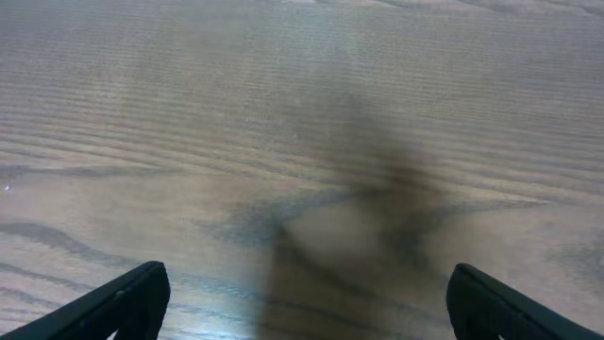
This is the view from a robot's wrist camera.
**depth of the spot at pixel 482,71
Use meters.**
0.243 meters.

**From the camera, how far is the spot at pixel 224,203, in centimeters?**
20.6 centimeters.

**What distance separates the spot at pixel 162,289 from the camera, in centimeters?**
9.6 centimeters.

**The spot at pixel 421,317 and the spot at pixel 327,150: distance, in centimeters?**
12.0 centimeters.

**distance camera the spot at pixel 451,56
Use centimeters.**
25.0 centimeters.

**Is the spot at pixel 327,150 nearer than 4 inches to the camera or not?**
Nope.

